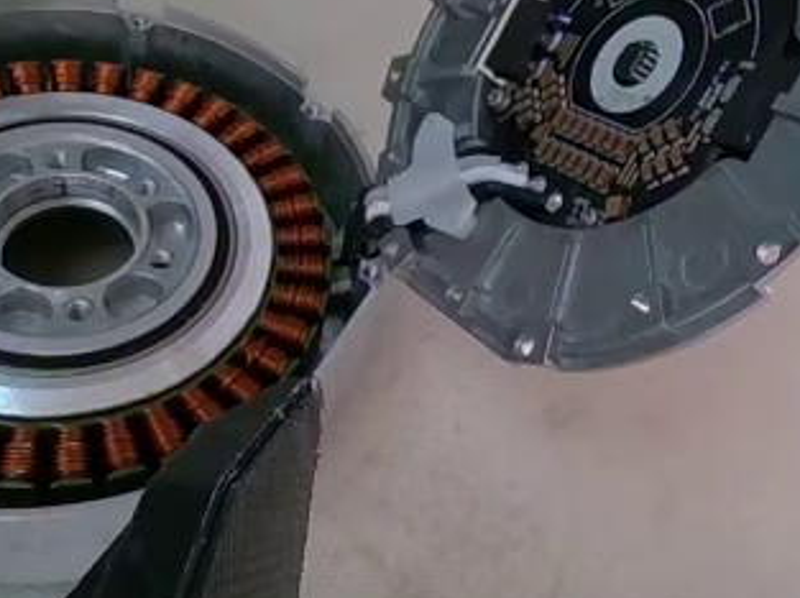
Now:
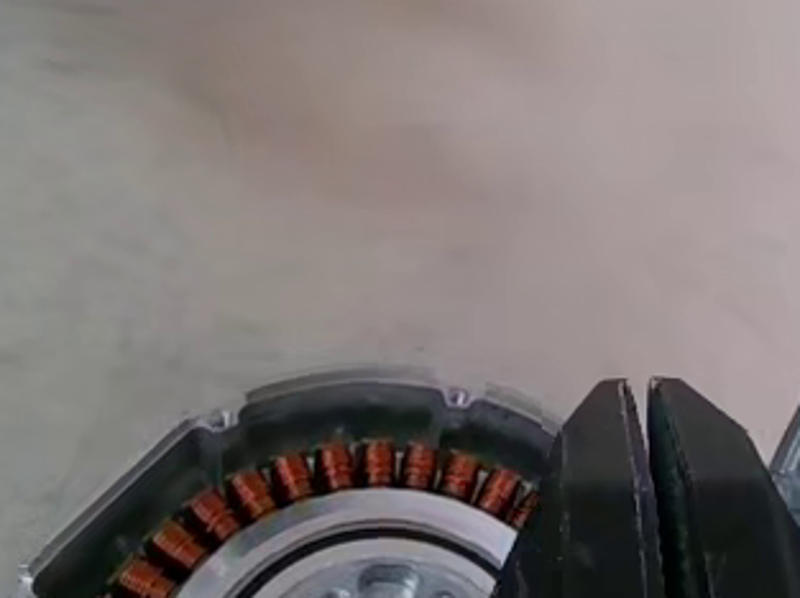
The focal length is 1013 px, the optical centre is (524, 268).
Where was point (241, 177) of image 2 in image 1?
out of view
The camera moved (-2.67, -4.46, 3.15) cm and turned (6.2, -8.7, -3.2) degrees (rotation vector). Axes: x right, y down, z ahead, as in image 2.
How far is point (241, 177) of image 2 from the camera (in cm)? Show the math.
In image 1: out of view, so can't triangulate
Depth: about 21.3 cm
